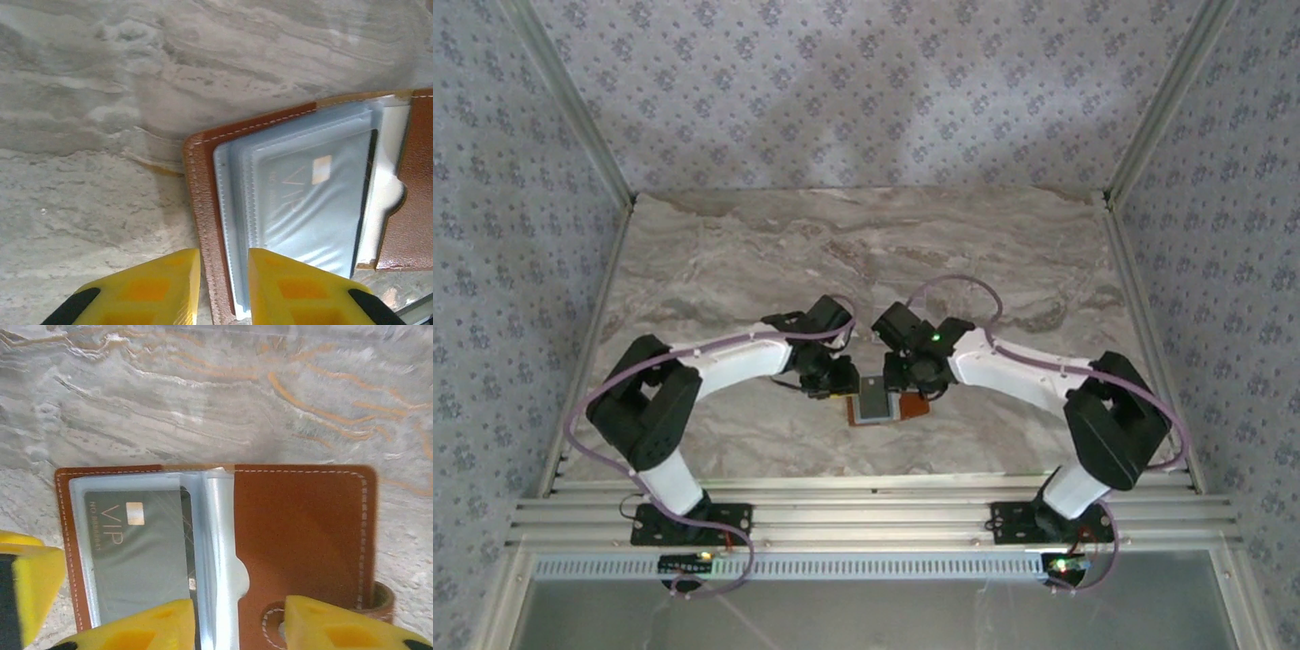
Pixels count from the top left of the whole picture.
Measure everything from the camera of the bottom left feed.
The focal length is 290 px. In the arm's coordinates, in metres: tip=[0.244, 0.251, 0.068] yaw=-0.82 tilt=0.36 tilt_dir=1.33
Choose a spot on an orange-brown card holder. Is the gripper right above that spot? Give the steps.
Orange-brown card holder: at (302, 539)
Where the gripper would land: (254, 573)
Error right in the picture: about 0.020 m
Error up in the picture: about 0.017 m
Picture right, in the arm's axes = (cos(yaw), sin(yaw)) = (cos(-0.82), sin(-0.82)) = (0.682, -0.731)
Picture up, in the arm's axes = (-sin(yaw), cos(yaw)) = (0.731, 0.682)
Move = error right * picture right + error up * picture up = 0.020 * (0.682, -0.731) + 0.017 * (0.731, 0.682) = (0.026, -0.003) m
New position = tip + move = (0.244, 0.251) + (0.026, -0.003) = (0.270, 0.248) m
Length of the move = sqrt(0.026^2 + (-0.003)^2) = 0.026 m
Lined up (within 0.02 m)? 0.026 >= 0.02, so no
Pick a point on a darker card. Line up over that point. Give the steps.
Darker card: at (187, 568)
Where the gripper would land: (254, 573)
Error right in the picture: about -0.033 m
Error up in the picture: about -0.001 m
Picture right, in the arm's axes = (cos(yaw), sin(yaw)) = (cos(-0.82), sin(-0.82)) = (0.682, -0.731)
Picture up, in the arm's axes = (-sin(yaw), cos(yaw)) = (0.731, 0.682)
Move = error right * picture right + error up * picture up = -0.033 * (0.682, -0.731) + (-0.001) * (0.731, 0.682) = (-0.023, 0.023) m
New position = tip + move = (0.244, 0.251) + (-0.023, 0.023) = (0.221, 0.274) m
Length of the move = sqrt((-0.023)^2 + 0.023^2) = 0.033 m
Lined up before the move (within 0.02 m)? 0.033 >= 0.02, so no
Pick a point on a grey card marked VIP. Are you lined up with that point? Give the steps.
Grey card marked VIP: at (132, 561)
Where the gripper would land: (254, 573)
Error right in the picture: about -0.061 m
Error up in the picture: about 0.001 m
Picture right, in the arm's axes = (cos(yaw), sin(yaw)) = (cos(-0.82), sin(-0.82)) = (0.682, -0.731)
Picture up, in the arm's axes = (-sin(yaw), cos(yaw)) = (0.731, 0.682)
Move = error right * picture right + error up * picture up = -0.061 * (0.682, -0.731) + 0.001 * (0.731, 0.682) = (-0.041, 0.045) m
New position = tip + move = (0.244, 0.251) + (-0.041, 0.045) = (0.203, 0.296) m
Length of the move = sqrt((-0.041)^2 + 0.045^2) = 0.061 m
Lined up (within 0.02 m)? 0.061 >= 0.02, so no
